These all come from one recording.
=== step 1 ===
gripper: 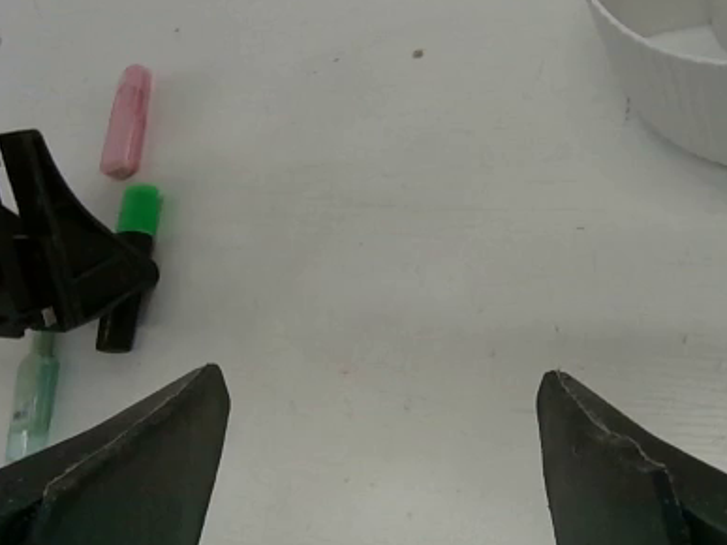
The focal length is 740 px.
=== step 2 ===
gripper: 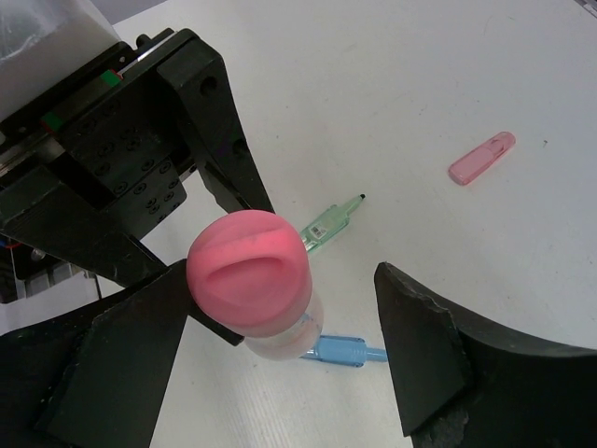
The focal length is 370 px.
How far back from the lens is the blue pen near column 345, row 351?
About 34.7cm
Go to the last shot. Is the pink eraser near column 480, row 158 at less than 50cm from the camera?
Yes
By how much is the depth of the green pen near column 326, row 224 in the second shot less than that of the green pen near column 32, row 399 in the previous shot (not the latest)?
6.0cm
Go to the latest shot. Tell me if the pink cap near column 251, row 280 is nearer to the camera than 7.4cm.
No
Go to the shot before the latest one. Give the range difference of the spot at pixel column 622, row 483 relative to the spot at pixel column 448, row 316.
About -25.6cm
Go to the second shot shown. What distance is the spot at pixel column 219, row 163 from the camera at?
About 15.4cm
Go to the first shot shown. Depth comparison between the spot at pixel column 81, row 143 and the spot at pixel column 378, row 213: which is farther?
The spot at pixel column 81, row 143
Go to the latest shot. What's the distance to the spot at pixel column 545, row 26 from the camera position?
About 46.8cm
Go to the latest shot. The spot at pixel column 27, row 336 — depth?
About 7.2cm
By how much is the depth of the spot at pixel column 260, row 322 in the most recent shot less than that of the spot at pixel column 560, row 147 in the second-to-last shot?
22.8cm
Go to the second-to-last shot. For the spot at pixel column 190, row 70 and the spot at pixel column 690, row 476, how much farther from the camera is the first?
About 42.3cm
